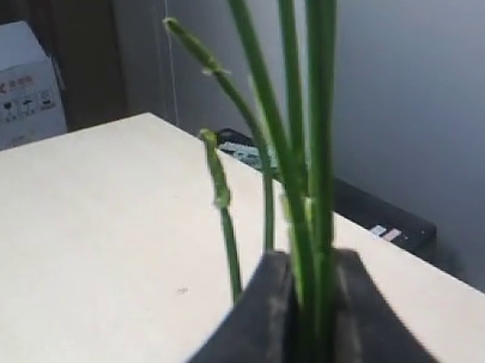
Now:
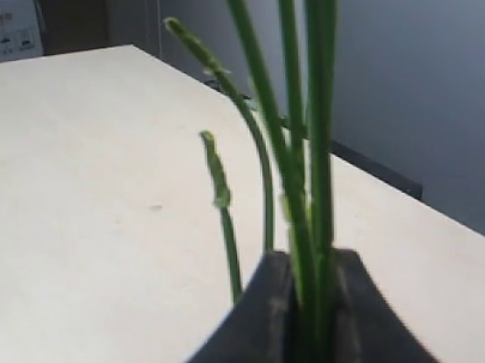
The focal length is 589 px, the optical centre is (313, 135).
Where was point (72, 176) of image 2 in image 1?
[100, 261]
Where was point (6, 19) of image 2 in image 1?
[27, 82]
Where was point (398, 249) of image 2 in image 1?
[409, 320]
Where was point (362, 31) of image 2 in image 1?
[366, 81]
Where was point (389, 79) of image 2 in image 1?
[396, 126]
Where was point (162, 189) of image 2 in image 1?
[184, 270]
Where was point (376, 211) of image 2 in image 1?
[387, 279]
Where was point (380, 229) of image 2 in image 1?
[391, 299]
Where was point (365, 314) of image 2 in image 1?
on the gripper
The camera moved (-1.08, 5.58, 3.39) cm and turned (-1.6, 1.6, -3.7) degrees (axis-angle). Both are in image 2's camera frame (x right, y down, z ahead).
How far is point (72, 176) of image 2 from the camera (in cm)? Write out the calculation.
Match in image 1: (100, 261)
Lens distortion: small
Corrected for the turn = (100, 261) rotated by (1.6, -1.6, 3.7) degrees = (75, 231)
Disparity in y = 231 - 176 = 55 px
Pixels from centre = 231 - 135 = 96 px
Depth = (focal length * move down - pixels from centre * move ahead) / disparity = (589 * 5.58 - 96 * 3.39) / 55 = (3286.62 - 325.44) / 55 = 2961.18 / 55 = 53.8 cm
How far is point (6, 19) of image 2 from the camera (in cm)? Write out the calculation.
Match in image 1: (27, 82)
Lens distortion: small
Corrected for the turn = (27, 82) rotated by (1.6, -1.6, 3.7) degrees = (10, 45)
Disparity in y = 45 - 19 = 26 px
Pixels from centre = 45 - 135 = -90 px
Depth = (focal length * move down - pixels from centre * move ahead) / disparity = (589 * 5.58 - (-90) * 3.39) / 26 = (3286.62 - (-305.1)) / 26 = 3591.72 / 26 = 138.1 cm
